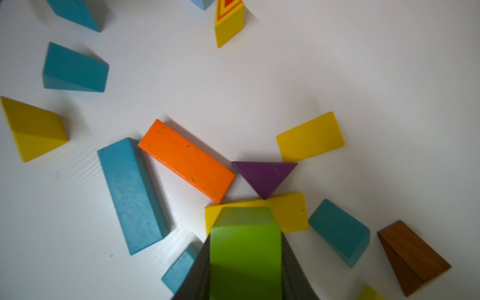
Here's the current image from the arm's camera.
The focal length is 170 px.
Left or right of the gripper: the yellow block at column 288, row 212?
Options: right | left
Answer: right
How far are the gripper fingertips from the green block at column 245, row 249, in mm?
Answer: 22 mm
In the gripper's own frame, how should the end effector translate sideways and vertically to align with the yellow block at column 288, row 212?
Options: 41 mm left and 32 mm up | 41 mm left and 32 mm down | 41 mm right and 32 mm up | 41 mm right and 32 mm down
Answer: 41 mm right and 32 mm down
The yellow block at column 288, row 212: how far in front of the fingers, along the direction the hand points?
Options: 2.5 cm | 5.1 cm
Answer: 5.1 cm
